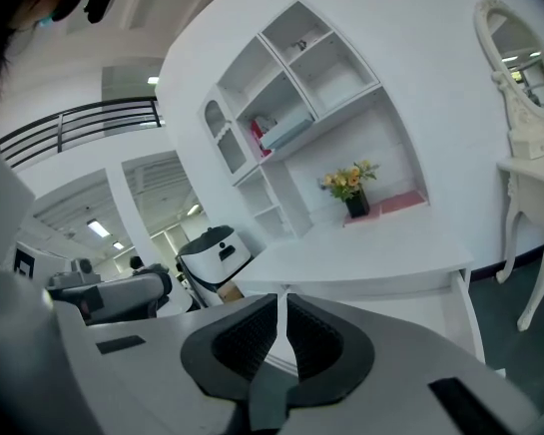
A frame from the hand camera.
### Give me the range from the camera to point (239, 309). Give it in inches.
3.4 inches

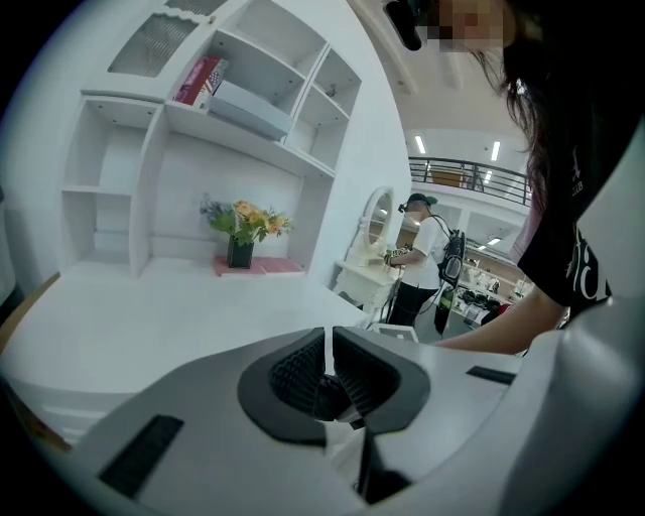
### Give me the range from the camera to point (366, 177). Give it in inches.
48.0 inches

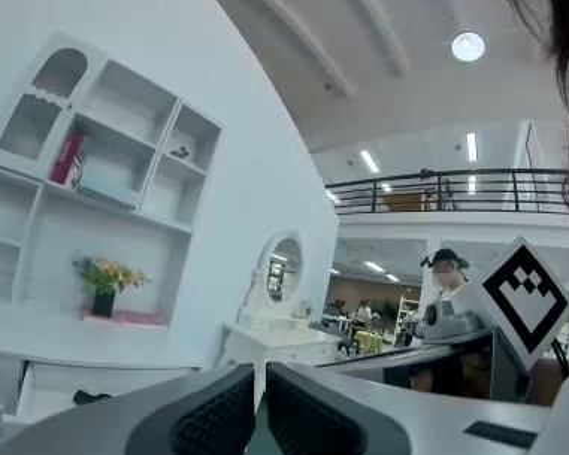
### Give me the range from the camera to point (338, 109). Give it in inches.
222.3 inches

